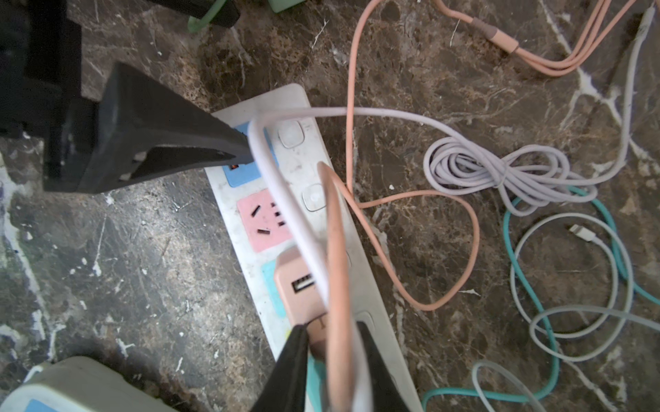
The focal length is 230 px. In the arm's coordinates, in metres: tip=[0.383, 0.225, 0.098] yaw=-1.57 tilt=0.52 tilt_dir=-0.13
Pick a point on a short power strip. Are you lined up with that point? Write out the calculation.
Short power strip: at (296, 140)
Where the gripper would land: (327, 335)
Offset right in the picture ≈ -0.016 m
Offset up in the picture ≈ 0.091 m
Picture right, in the arm's axes = (cos(yaw), sin(yaw)) = (cos(-1.57), sin(-1.57)) = (0.001, -1.000)
Picture up, in the arm's axes = (-sin(yaw), cos(yaw)) = (1.000, 0.001)
Move = offset right × picture right + offset up × picture up = -0.016 × (0.001, -1.000) + 0.091 × (1.000, 0.001) = (0.091, 0.016) m
Target = tip + move = (0.383, 0.225) + (0.091, 0.016) = (0.474, 0.241) m
Distance to move = √(0.091² + 0.016²) = 0.092 m
Lined up (within 0.02 m)? 0.092 ≥ 0.02, so no
